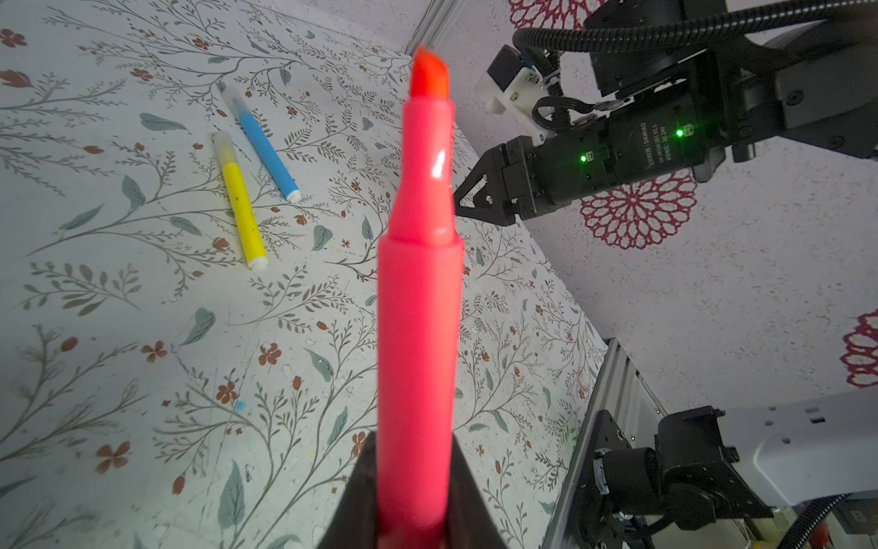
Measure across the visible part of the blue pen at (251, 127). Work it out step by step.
Physical span ≈ 14.0 cm
Edges: (225, 85), (297, 201)
Span in pixels = √((297 - 225)² + (201 - 85)²) = 137 px
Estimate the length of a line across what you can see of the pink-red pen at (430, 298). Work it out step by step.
Physical span ≈ 1.5 cm
Edges: (378, 298), (460, 299)
Span in pixels = √((460 - 378)² + (299 - 298)²) = 82 px
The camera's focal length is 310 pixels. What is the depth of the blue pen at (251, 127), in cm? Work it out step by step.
Depth = focal length × physical span / span in pixels = 310 × 14.0 / 137 = 31.7 cm
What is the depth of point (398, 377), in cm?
5.6
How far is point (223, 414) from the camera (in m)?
0.202
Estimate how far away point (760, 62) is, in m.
0.176
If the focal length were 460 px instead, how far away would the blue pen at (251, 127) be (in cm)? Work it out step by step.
Depth = focal length × physical span / span in pixels = 460 × 14.0 / 137 = 47.0 cm
